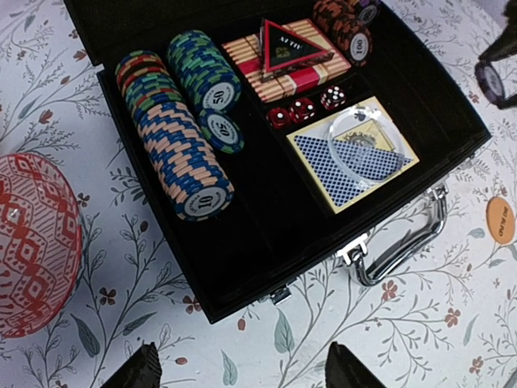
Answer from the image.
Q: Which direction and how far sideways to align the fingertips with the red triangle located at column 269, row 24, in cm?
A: 2.1cm right
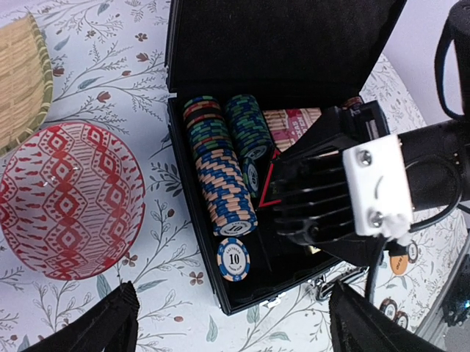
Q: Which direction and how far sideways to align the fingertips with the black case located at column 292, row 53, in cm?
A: 6.6cm right
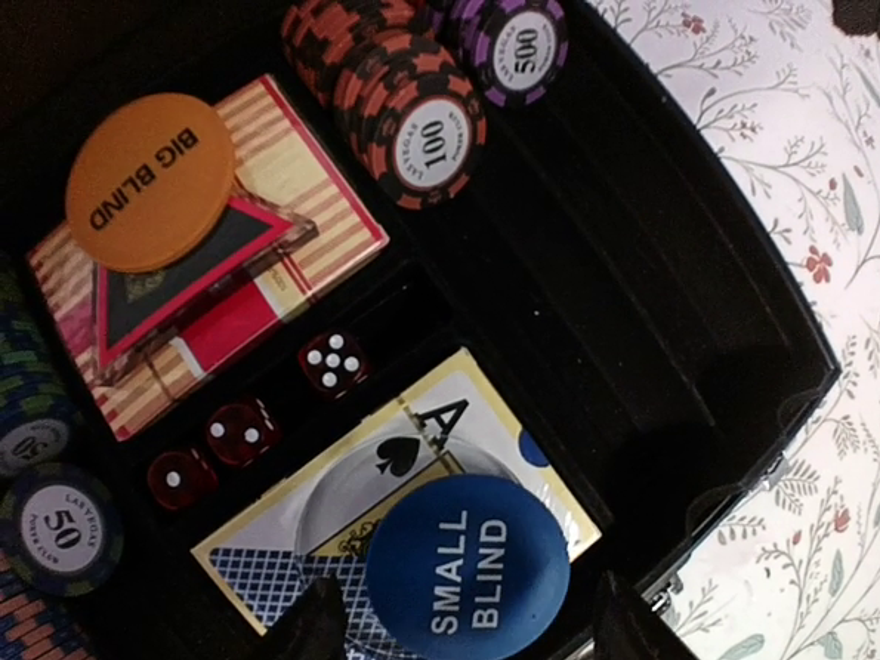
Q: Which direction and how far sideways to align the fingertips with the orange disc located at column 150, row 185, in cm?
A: 7.8cm left
